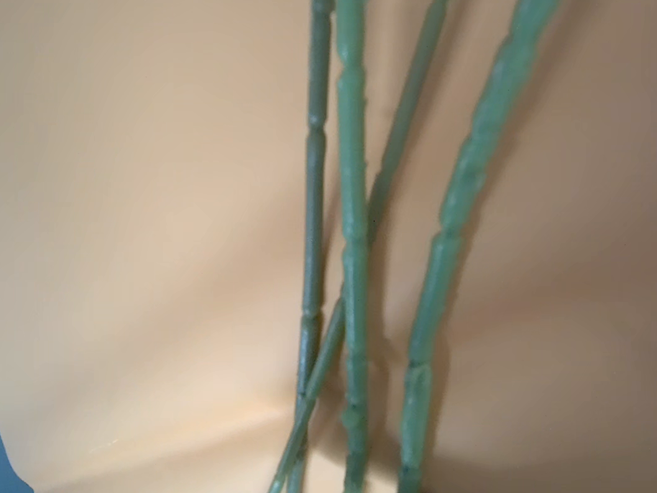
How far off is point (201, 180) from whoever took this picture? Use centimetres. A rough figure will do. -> ~10 centimetres
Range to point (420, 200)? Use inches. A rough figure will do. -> ~3 inches
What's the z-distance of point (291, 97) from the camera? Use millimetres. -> ~81 millimetres
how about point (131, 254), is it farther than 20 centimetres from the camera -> No
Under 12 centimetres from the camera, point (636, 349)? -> Yes
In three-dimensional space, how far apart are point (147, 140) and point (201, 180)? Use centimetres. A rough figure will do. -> ~2 centimetres
